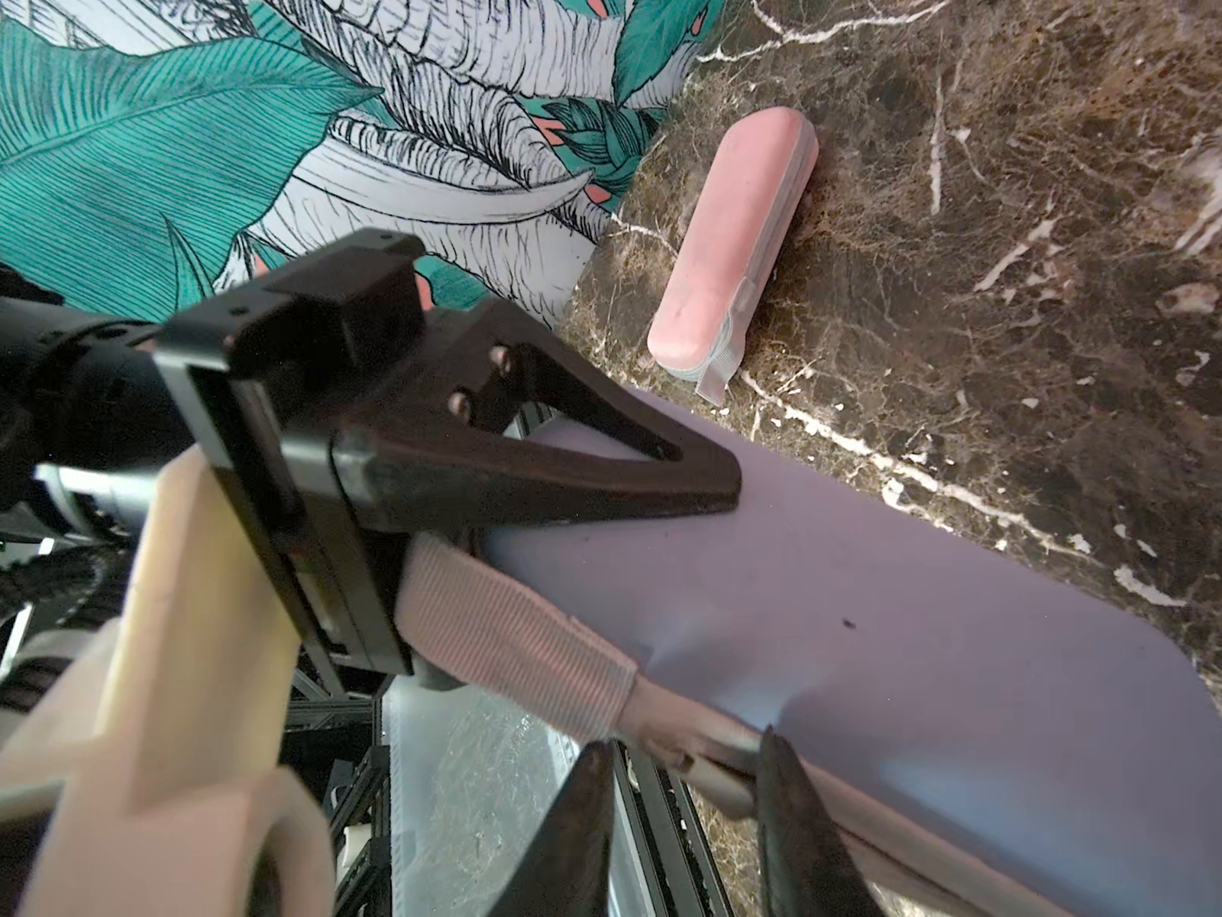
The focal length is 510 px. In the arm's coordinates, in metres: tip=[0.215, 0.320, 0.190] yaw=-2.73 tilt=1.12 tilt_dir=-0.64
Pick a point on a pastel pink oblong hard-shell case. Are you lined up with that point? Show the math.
Pastel pink oblong hard-shell case: pixel (761, 166)
Where the gripper would land if lowered vertically: (684, 764)
Gap right in the image: about -0.048 m (measured in the arm's xy plane; from this camera angle, the point appears right of the landing spot)
Gap up in the image: about 0.315 m
Image right, in the arm's axes = (cos(yaw), sin(yaw)) = (cos(-2.73), sin(-2.73)) = (-0.916, -0.400)
Image up, in the arm's axes = (-sin(yaw), cos(yaw)) = (0.400, -0.916)
Move = gap right * image right + gap up * image up = -0.048 * (-0.916, -0.400) + 0.315 * (0.400, -0.916) = (0.170, -0.269) m
Goal = tip + move = (0.215, 0.320) + (0.170, -0.269) = (0.385, 0.051) m
Length of the move = sqrt(0.170^2 + (-0.269)^2) = 0.318 m
Lined up (within 0.02 m)? 0.318 >= 0.02, so no
